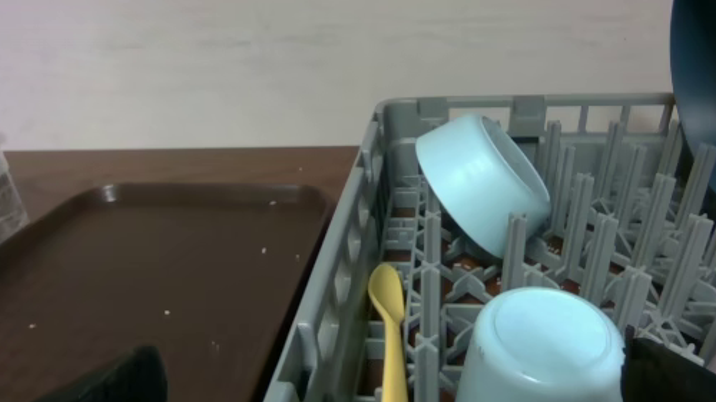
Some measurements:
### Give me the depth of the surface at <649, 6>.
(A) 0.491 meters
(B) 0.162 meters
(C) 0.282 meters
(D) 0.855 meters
A

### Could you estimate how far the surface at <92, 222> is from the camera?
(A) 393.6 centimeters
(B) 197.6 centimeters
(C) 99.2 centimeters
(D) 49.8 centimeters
D

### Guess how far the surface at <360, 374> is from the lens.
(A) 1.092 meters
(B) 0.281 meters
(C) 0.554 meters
B

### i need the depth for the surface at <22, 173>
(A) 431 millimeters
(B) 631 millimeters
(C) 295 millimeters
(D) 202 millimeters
B

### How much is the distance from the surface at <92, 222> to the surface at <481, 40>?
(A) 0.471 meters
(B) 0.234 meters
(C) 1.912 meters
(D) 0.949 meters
A

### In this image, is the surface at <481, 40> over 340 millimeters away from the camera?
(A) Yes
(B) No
A

